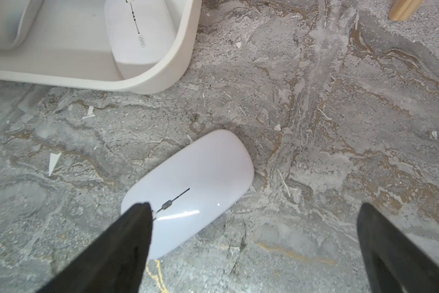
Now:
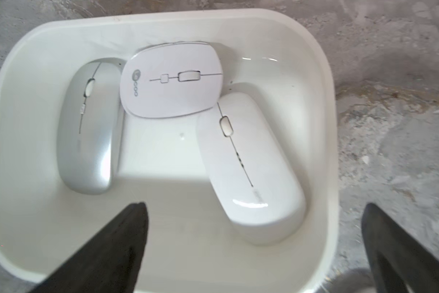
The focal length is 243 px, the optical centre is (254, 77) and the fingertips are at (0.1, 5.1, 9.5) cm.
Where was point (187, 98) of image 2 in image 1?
out of view
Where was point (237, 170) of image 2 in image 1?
[130, 22]
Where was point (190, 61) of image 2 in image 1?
out of view
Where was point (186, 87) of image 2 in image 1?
out of view
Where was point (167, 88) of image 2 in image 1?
out of view
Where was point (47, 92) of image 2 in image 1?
out of view
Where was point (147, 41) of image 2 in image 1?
out of view
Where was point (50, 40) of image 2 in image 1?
out of view
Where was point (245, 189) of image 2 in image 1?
[133, 35]
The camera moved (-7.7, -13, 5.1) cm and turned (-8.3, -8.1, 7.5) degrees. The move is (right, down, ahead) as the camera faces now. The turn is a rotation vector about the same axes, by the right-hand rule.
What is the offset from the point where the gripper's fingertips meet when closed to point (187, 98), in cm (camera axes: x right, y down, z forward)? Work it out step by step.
In image 1: out of view, so can't triangulate
Estimated depth ≈ 19.5 cm
Right of the camera = (x - centre x) * depth / focal length = (187 - 254) * 19.5 / 243 = -5.4 cm
Down from the camera = (y - centre y) * depth / focal length = (98 - 77) * 19.5 / 243 = 1.7 cm
Offset = (right, down, depth) - fingertips = (-5.4, 1.7, 19.5) - (0.1, 5.1, 9.5) = (-5.5, -3.4, 10.0) cm
Would closing now pinch that exact spot? no
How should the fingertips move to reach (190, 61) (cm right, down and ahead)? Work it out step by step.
In image 1: out of view, so can't triangulate
Estimated depth ≈ 19.9 cm
Right of the camera = (x - centre x) * depth / focal length = (190 - 254) * 19.9 / 243 = -5.2 cm
Down from the camera = (y - centre y) * depth / focal length = (61 - 77) * 19.9 / 243 = -1.3 cm
Offset = (right, down, depth) - fingertips = (-5.2, -1.3, 19.9) - (0.1, 5.1, 9.5) = (-5.3, -6.4, 10.4) cm
Would closing now pinch that exact spot? no
